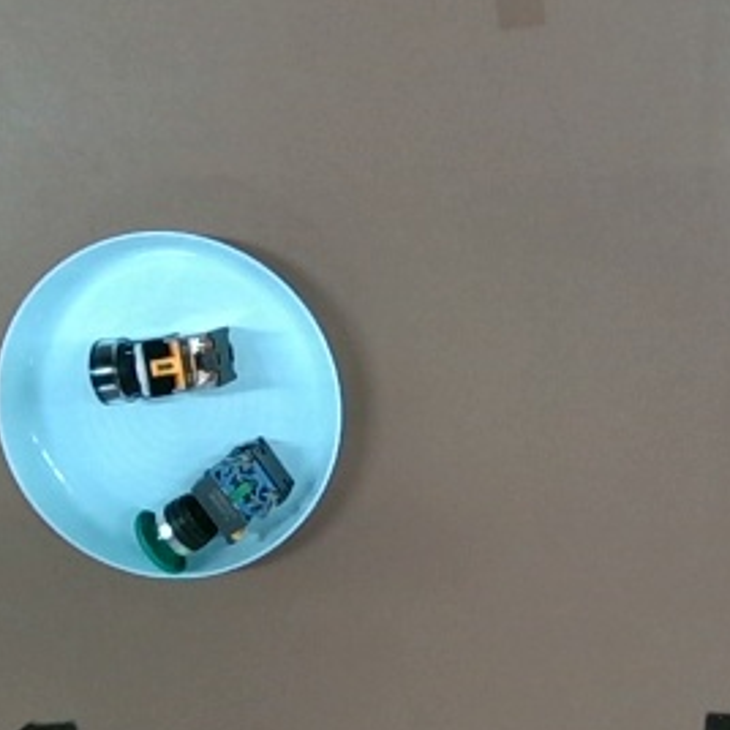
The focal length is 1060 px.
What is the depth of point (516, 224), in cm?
54.5
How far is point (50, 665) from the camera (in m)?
0.59
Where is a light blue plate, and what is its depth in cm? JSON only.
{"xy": [39, 464], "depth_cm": 56.7}
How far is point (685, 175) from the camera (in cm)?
53.5
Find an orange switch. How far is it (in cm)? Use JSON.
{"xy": [167, 369], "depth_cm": 52.8}
